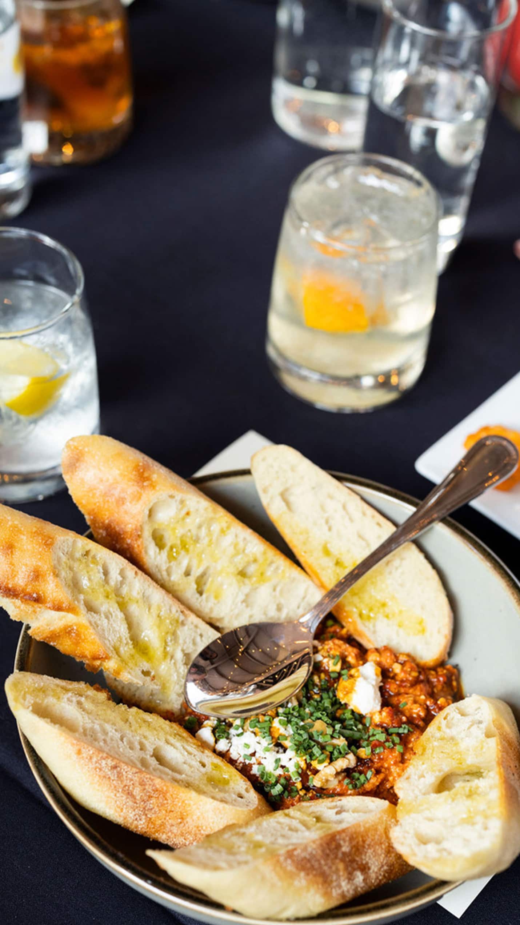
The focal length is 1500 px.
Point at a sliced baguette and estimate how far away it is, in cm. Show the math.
Location: (130, 762)
Opposite edges: (6, 692), (246, 821)
Span in the image = sqrt((246 - 6)^2 + (821 - 692)^2) = 272 px
Real span ≈ 10.5 cm
Distance from the camera = focal length * real span / span in the image = 1500 * 10.5 / 272 = 57.9 cm
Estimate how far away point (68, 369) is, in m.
0.704
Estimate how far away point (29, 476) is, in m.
0.723
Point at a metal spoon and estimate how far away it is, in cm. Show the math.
Location: (290, 645)
Opposite edges: (198, 711), (512, 445)
Span in the image = sqrt((512 - 198)^2 + (711 - 445)^2) = 412 px
Real span ≈ 17.9 cm
Distance from the camera = focal length * real span / span in the image = 1500 * 17.9 / 412 = 65.2 cm
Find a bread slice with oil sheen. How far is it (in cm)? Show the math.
Location: (293, 857)
Opposite edges: (171, 876), (390, 841)
Span in the image = sqrt((390 - 171)^2 + (876 - 841)^2) = 222 px
Real span ≈ 8.0 cm
Distance from the camera = focal length * real span / span in the image = 1500 * 8.0 / 222 = 54.1 cm
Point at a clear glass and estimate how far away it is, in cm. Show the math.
Location: (354, 283)
Opposite edges: (339, 411), (370, 155)
Span in the image = sqrt((370 - 339)^2 + (411 - 155)^2) = 258 px
Real span ≈ 13.2 cm
Distance from the camera = focal length * real span / span in the image = 1500 * 13.2 / 258 = 76.7 cm
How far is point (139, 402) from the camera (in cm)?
80.7
